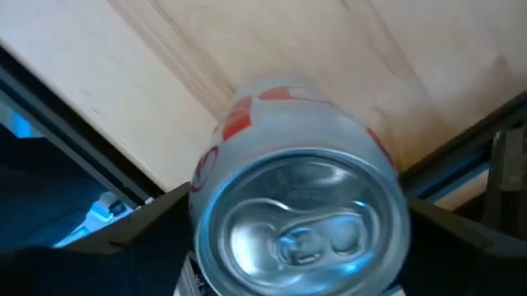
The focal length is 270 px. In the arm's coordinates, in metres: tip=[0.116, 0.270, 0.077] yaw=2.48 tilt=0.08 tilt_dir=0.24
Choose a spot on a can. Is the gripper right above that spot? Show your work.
Can: at (299, 210)
Going straight down, the gripper lands at: (288, 193)
Gap right in the picture ≈ 0.000 m
Gap up in the picture ≈ 0.021 m (as if seen from straight overhead; perspective puts the point's pixel below the landing spot)
Picture right, in the arm's axes = (cos(yaw), sin(yaw)) = (cos(2.48), sin(2.48)) = (-0.789, 0.614)
Picture up, in the arm's axes = (-sin(yaw), cos(yaw)) = (-0.614, -0.789)
Move = gap right × picture right + gap up × picture up = 0.000 × (-0.789, 0.614) + 0.021 × (-0.614, -0.789) = (-0.013, -0.017) m
Goal = tip + move = (0.116, 0.270) + (-0.013, -0.017) = (0.103, 0.253) m
Length of the move = √((-0.013)² + (-0.017)²) = 0.021 m
Lined up (within 0.02 m)? 0.021 ≥ 0.02, so no
